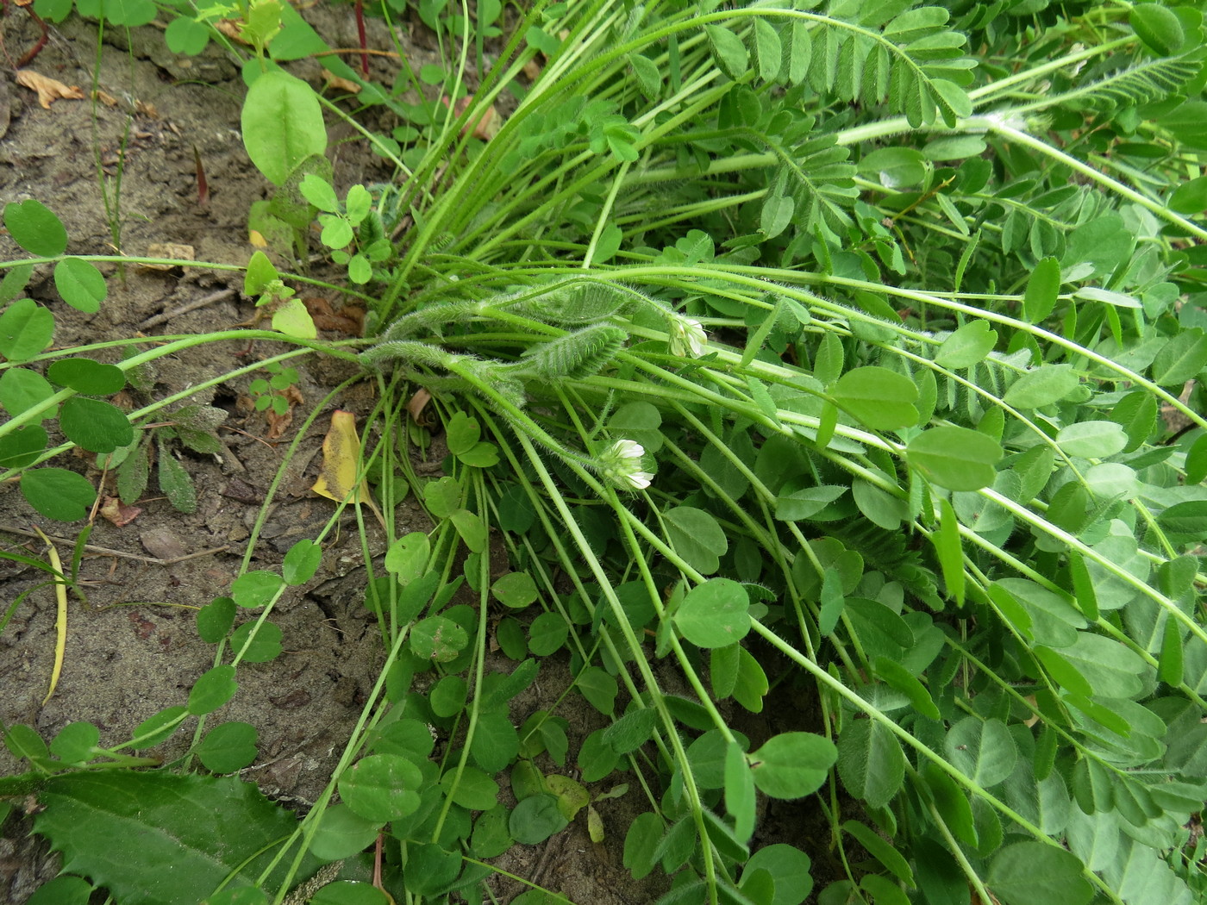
How much distance separates the camera from the dry yellow leaf @ 341,462 in centimeters?

22.0 centimeters.

length the small stick @ 186,308 please
Measure in centimeters.

2.7 centimeters.

How far back from the lens is the small stick @ 186,308 in centimeters?

21.8 centimeters.

